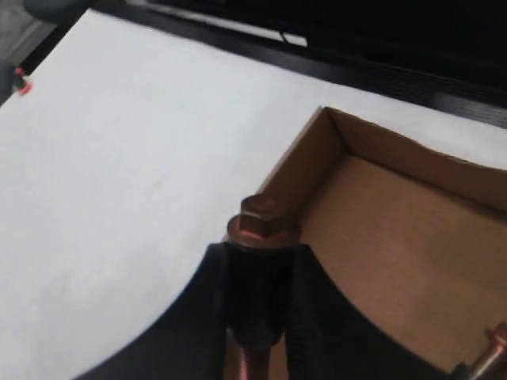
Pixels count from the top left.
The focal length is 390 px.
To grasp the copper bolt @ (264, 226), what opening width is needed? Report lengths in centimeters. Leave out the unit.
1.9
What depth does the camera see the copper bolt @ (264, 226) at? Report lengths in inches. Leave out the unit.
4.1
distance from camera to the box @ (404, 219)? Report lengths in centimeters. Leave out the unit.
22.6
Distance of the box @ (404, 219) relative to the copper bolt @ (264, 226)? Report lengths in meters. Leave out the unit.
0.148
